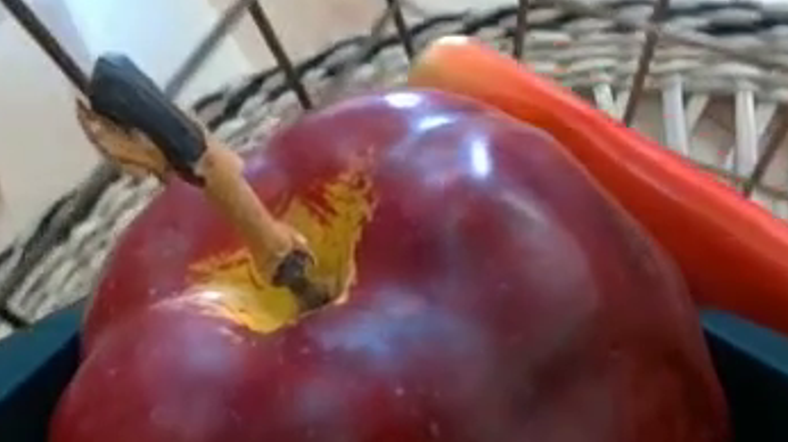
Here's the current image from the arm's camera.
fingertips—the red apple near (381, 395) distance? The fingertips are 2in from the red apple near (381, 395).
